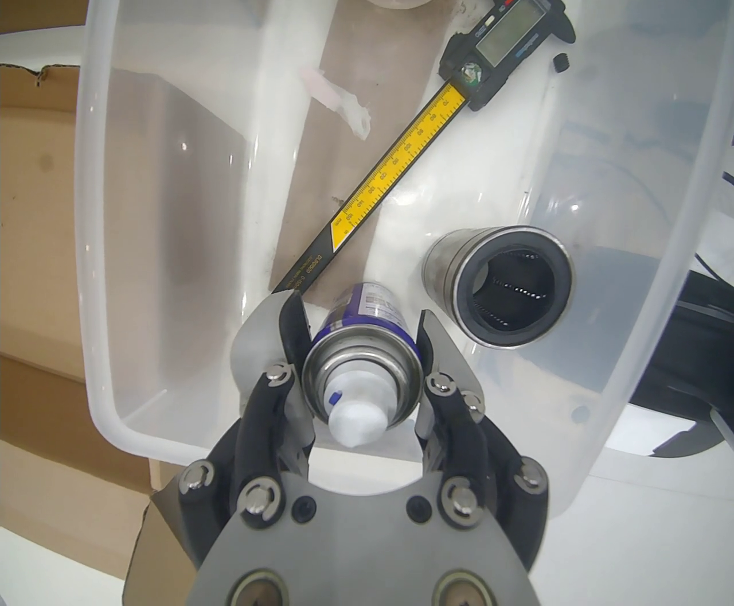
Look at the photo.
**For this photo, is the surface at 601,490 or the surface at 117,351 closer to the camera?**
the surface at 117,351

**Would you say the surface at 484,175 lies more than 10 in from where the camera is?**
nope

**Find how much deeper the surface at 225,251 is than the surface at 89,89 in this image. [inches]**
3.8 in

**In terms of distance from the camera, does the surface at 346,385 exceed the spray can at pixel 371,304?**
nope

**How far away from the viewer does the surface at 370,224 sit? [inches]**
6.7 in

